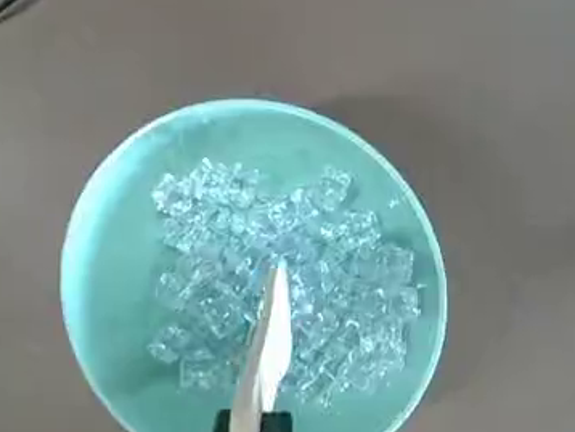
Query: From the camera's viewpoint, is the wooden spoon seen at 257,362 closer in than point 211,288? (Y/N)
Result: Y
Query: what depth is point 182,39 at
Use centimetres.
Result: around 39.6 cm
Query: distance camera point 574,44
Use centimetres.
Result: around 35.4 cm
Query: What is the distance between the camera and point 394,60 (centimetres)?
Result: around 37.4 cm
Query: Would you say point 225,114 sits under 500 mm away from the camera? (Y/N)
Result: Y
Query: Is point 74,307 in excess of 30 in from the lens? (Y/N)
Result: N
